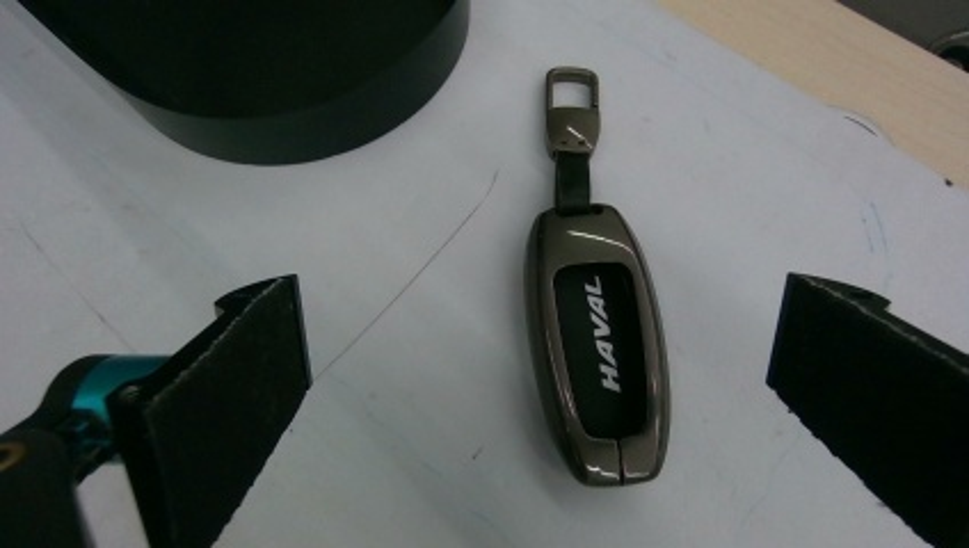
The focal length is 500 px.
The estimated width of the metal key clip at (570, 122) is 19 millimeters.
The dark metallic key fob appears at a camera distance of 155 millimeters.
